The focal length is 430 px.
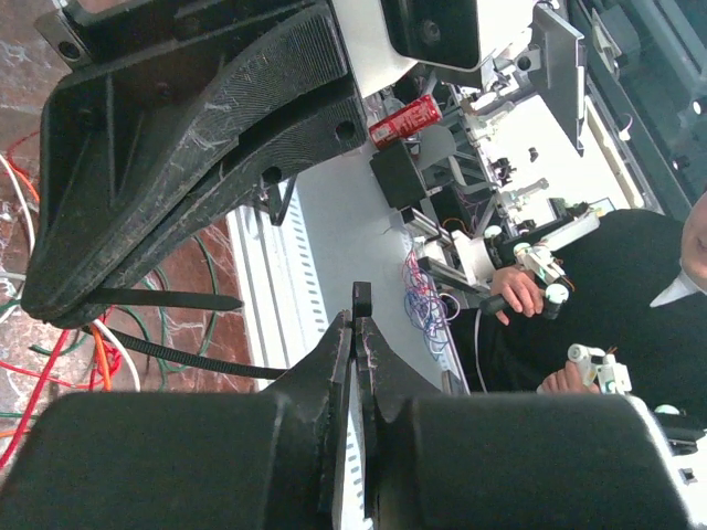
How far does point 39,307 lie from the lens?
0.371 feet

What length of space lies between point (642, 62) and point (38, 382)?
5019mm

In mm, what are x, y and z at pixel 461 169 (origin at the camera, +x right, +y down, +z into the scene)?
(765, -702, 3113)

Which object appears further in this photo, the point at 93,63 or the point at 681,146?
the point at 681,146

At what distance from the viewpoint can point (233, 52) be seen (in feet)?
0.455

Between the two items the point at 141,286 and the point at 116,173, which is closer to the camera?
the point at 116,173

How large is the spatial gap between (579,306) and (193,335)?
0.747m

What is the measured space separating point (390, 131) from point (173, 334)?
0.655 meters

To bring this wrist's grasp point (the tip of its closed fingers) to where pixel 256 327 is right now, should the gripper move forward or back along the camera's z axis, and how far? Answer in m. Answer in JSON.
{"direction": "forward", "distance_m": 0.234}

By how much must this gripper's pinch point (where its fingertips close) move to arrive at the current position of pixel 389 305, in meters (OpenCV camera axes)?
(0.057, 0.039, 0.496)

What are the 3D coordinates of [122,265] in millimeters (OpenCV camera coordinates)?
(-68, 0, 125)

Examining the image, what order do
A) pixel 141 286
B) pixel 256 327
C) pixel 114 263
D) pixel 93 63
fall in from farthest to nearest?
pixel 256 327 → pixel 141 286 → pixel 93 63 → pixel 114 263

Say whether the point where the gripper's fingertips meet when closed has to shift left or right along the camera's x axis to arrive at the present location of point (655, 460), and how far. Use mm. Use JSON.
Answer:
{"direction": "right", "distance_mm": 28}

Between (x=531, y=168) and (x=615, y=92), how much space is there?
42.89 inches

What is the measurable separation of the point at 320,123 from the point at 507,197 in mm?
2983

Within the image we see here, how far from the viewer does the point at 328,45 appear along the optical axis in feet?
0.441

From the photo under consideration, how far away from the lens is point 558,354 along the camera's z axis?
840 mm

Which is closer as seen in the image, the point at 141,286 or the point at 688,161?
the point at 141,286

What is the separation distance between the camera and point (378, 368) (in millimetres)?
93

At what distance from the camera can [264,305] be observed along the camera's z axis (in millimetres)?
404

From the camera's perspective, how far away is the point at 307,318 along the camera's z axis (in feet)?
1.485

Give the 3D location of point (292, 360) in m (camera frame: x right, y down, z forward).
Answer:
(-0.059, 0.088, 0.407)

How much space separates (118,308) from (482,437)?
29.5cm

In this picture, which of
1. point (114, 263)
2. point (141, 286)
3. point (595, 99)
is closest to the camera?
point (114, 263)

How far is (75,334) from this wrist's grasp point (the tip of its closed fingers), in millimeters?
186

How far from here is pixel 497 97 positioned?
308.5 centimetres

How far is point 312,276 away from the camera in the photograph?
0.492 meters
